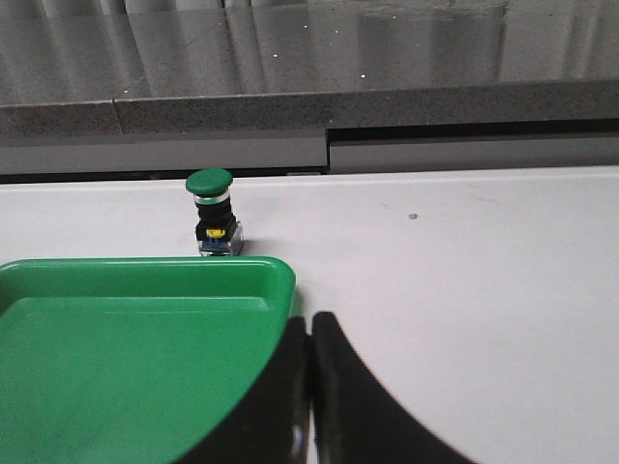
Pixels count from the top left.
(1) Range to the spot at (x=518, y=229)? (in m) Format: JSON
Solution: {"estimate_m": 0.428}
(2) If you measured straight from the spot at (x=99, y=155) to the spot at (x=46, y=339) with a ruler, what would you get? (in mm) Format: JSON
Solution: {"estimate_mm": 272}
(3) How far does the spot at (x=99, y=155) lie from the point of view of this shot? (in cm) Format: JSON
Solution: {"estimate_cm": 56.2}
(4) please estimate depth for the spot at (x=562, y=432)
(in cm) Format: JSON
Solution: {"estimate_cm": 26.3}
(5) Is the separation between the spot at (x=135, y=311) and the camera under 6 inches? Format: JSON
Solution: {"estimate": false}
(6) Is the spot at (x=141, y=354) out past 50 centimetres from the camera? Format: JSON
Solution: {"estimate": false}
